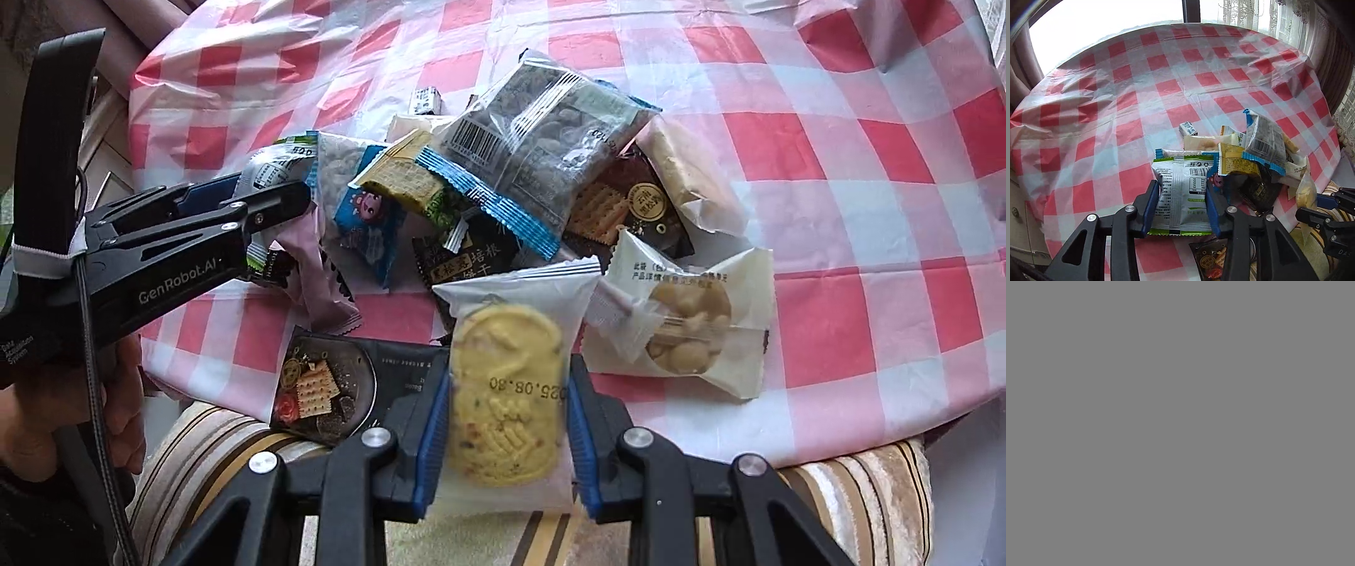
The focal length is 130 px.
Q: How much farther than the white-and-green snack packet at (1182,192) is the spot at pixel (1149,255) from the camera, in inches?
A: ~1.4 inches.
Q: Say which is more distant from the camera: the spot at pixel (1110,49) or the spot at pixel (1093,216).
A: The spot at pixel (1110,49).
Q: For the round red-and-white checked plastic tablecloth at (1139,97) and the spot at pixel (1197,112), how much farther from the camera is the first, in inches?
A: ~1.6 inches.
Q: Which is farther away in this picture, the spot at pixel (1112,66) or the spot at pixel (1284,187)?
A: The spot at pixel (1112,66).
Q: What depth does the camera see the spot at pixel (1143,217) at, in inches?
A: ~2.8 inches.
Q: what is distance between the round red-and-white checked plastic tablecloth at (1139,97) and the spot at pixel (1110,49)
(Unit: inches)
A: ~9.5 inches.
